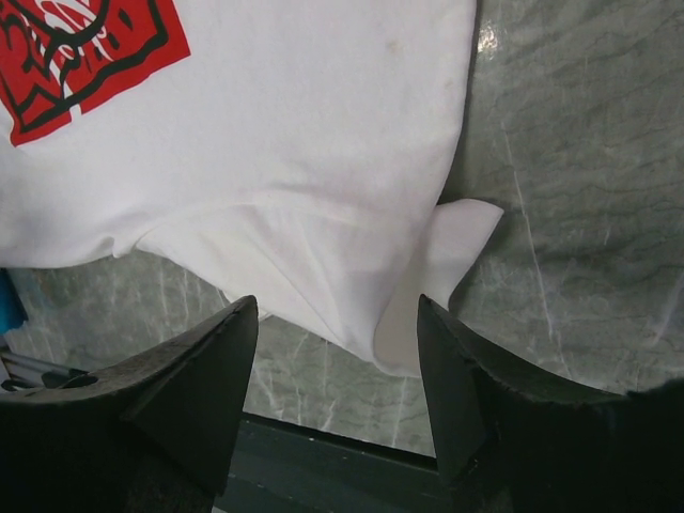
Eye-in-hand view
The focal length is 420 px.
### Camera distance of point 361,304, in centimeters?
In this image, the depth of point 361,304 is roughly 19.6 cm.

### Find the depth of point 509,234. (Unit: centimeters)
The estimated depth of point 509,234 from the camera is 16.7 cm.

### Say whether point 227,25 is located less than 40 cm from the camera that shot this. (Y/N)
Y.

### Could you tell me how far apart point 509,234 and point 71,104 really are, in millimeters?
The estimated distance from point 71,104 to point 509,234 is 323 mm.

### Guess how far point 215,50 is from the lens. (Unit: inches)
The z-distance from the camera to point 215,50 is 8.5 in.

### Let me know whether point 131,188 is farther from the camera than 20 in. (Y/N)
N.

